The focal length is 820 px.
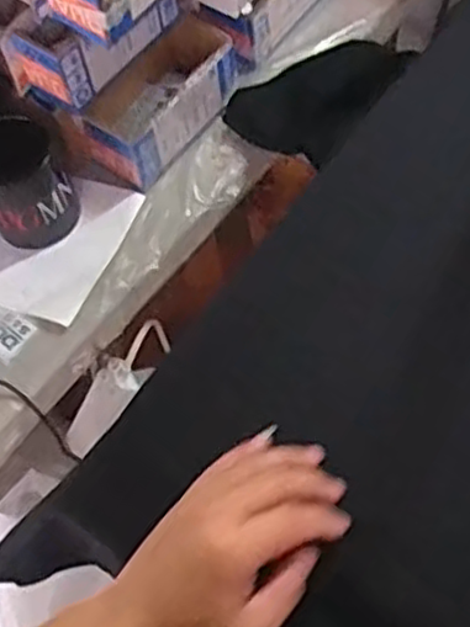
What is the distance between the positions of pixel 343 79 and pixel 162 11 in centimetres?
18.8

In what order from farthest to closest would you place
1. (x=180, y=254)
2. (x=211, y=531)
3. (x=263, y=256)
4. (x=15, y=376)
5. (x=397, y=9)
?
(x=397, y=9) > (x=180, y=254) > (x=15, y=376) > (x=263, y=256) > (x=211, y=531)

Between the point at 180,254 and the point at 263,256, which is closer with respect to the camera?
the point at 263,256

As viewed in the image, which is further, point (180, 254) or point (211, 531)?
point (180, 254)

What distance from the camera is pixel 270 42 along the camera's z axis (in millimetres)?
842

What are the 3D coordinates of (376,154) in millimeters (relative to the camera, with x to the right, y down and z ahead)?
(106, -119, 600)

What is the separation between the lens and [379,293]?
1.976 ft

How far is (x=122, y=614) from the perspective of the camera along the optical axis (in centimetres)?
43.5

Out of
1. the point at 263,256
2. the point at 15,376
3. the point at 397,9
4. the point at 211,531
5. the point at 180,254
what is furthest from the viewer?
the point at 397,9

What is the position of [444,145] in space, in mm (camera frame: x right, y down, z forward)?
(159, -127, 610)

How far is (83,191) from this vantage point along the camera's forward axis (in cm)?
76.1

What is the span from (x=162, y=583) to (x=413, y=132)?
37.0 centimetres

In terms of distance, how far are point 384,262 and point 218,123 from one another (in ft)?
0.94

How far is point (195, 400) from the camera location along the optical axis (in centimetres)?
58.8

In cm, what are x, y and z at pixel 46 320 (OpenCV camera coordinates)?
(-16.7, 0.6, 72.9)

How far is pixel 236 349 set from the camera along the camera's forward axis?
59.2cm

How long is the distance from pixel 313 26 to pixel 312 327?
0.44m

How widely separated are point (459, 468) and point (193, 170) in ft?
1.37

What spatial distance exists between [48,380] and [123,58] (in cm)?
30.1

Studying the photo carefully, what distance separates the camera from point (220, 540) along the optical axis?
43.9 centimetres

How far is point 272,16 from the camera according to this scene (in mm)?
819

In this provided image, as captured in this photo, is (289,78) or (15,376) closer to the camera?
(15,376)

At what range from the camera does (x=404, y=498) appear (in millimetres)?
492
